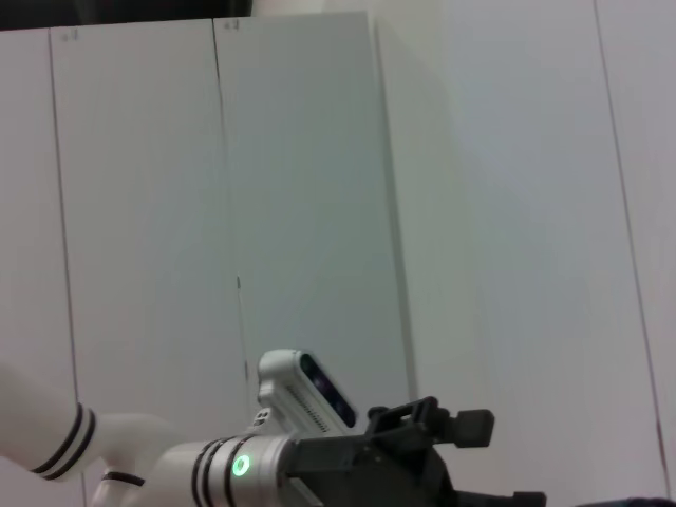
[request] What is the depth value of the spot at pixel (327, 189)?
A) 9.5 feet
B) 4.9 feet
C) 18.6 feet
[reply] B) 4.9 feet
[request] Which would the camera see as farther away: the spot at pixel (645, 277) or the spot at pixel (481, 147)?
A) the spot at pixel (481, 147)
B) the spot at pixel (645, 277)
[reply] A) the spot at pixel (481, 147)
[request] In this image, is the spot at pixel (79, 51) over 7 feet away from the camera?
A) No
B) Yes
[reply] A) No
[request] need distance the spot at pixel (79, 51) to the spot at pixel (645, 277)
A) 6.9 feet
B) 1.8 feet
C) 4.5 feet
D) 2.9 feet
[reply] C) 4.5 feet
